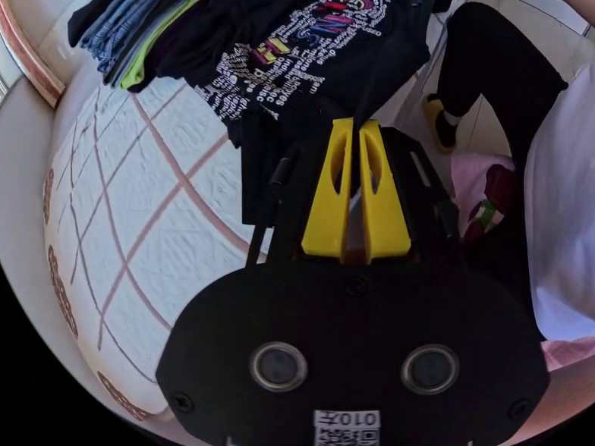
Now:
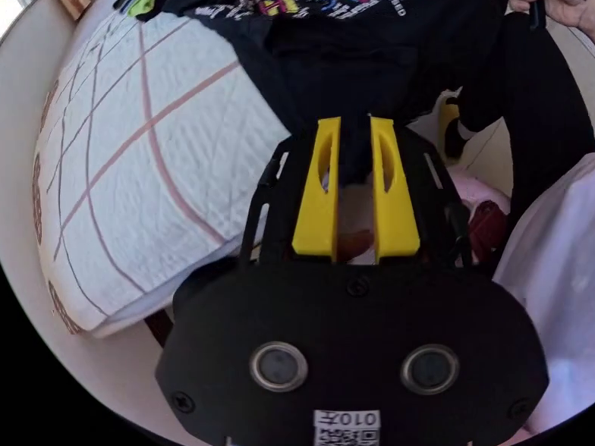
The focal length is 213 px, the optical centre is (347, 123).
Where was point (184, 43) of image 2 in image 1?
[192, 101]
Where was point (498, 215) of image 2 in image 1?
[506, 172]
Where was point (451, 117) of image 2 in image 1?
[437, 111]
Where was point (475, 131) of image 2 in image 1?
[460, 116]
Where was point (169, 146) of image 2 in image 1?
[213, 193]
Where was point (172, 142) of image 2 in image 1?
[215, 188]
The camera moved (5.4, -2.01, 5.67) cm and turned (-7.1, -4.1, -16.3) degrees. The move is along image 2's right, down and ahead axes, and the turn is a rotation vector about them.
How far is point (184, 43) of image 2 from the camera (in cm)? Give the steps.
Match in image 1: (192, 101)
Lens distortion: too large to triangulate
Depth by eye ≈ 32.5 cm
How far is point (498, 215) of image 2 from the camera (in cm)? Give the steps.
Match in image 1: (506, 172)
Lens distortion: too large to triangulate
Depth by eye ≈ 39.6 cm
